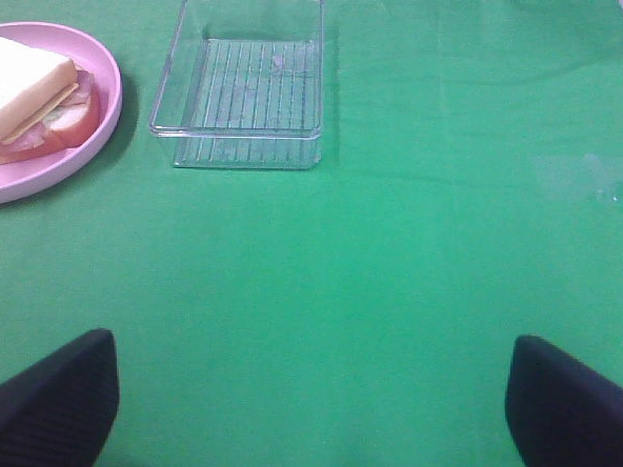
How far must the arm move sideways so the gripper is aligned with the plate at (12, 181)? Give it in inches.
=> 9.1 inches to the left
please estimate depth for the plate at (12, 181)
Give it in inches.
=> approx. 16.4 inches
